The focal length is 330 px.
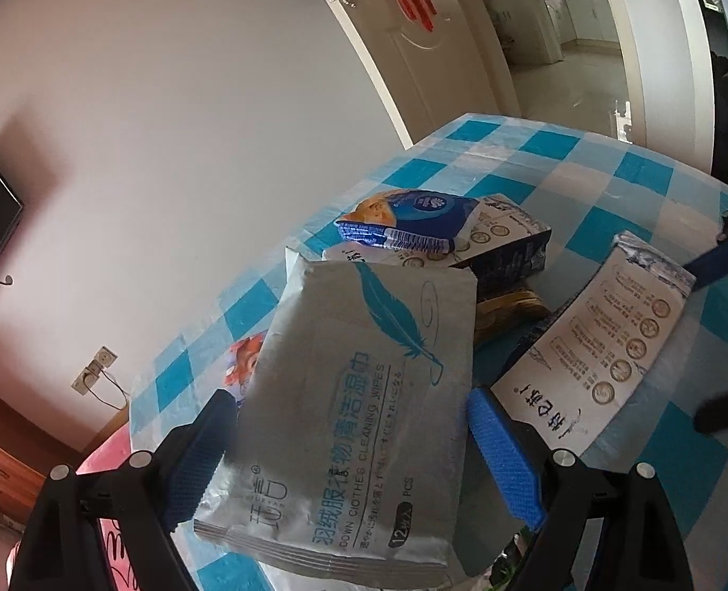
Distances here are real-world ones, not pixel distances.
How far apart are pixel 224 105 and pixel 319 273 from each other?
1236 millimetres

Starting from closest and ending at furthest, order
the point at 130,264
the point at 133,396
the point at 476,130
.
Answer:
the point at 133,396
the point at 476,130
the point at 130,264

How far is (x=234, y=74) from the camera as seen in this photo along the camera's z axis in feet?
3.12

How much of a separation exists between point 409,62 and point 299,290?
114.1 cm

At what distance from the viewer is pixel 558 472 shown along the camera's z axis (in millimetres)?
62

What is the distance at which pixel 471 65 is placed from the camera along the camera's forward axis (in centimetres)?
115.1

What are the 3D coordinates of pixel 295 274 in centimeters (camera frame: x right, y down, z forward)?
(-2.7, -0.8, 12.6)

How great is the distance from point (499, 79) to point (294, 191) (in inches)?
49.52

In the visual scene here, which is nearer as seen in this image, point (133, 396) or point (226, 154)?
point (133, 396)

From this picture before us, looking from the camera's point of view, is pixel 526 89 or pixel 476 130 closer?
pixel 476 130

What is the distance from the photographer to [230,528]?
8.3 cm

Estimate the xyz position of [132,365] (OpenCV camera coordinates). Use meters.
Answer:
(-1.109, 0.330, 1.240)

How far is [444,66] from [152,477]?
141.2 cm

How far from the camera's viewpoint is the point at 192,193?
109.4 cm

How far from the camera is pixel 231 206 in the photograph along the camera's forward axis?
3.955 feet

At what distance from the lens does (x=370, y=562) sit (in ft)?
0.26

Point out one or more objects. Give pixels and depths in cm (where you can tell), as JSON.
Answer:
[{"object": "blue feather", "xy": [392, 314], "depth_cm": 12.4}, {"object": "checked table", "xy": [677, 445]}]

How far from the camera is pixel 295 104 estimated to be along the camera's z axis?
113.1 centimetres
